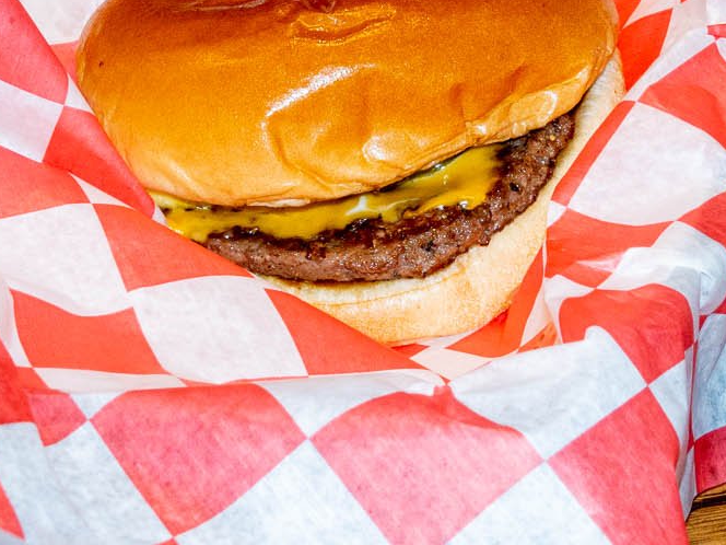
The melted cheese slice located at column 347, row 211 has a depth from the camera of 46 cm.
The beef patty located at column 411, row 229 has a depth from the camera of 46 cm.
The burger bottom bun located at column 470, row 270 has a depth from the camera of 46 cm.
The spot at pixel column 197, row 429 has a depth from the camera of 37 cm.
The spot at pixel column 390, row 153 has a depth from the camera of 45 cm.
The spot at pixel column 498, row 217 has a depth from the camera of 47 cm.
